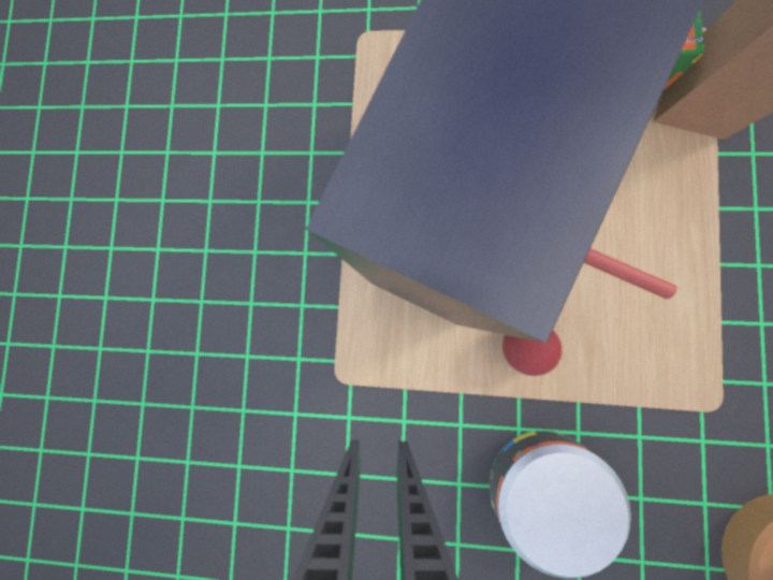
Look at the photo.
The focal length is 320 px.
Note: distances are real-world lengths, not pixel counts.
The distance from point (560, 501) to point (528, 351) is 0.099 m.
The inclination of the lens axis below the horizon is 84°.
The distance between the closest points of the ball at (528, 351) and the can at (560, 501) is 0.045 m.
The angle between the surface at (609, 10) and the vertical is 90°.
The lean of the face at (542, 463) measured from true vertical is 89°.
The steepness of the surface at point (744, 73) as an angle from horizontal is 90°.
